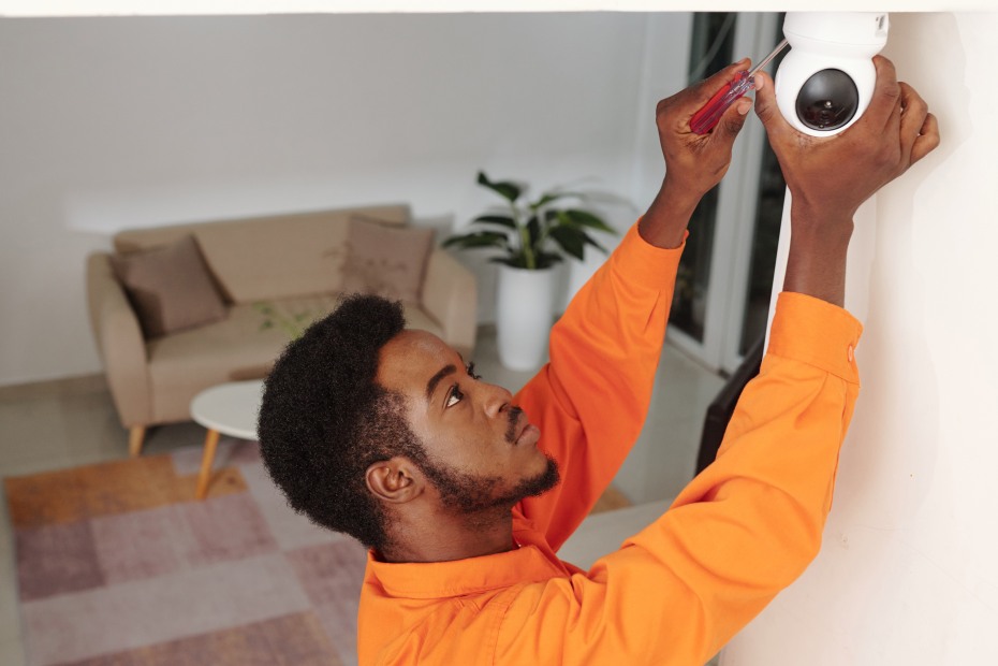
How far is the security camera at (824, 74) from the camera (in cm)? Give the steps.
Opposite edges: (829, 11), (829, 137)
Actual span ≈ 9.7 cm
Span in pixels = 137 - 11 = 126 px
Focal length ≈ 1070 px
Distance from the camera = focal length * actual span / span in pixels = 1070 * 9.7 / 126 = 82.4 cm
